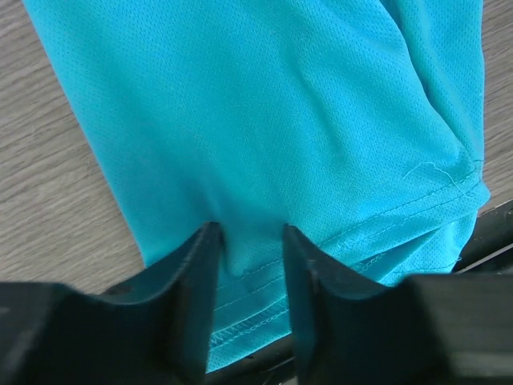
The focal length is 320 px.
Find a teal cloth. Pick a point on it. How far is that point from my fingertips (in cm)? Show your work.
Where the fingertips would meet: pixel (250, 232), depth ≈ 14.9 cm
Teal cloth: pixel (325, 116), depth ≈ 13.5 cm
Forward = object depth - fingertip depth = 13.5 - 14.9 = -1.4 cm
Right of the fingertips ≈ 3.3 cm
Down from the fingertips ≈ -5.2 cm
Total distance = √(forward² + right² + down²) = √((-1.4)² + 3.3² + (-5.2)²) = 6.3 cm
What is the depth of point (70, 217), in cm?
14.2
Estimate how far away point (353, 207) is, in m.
0.15
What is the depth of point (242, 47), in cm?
12.8
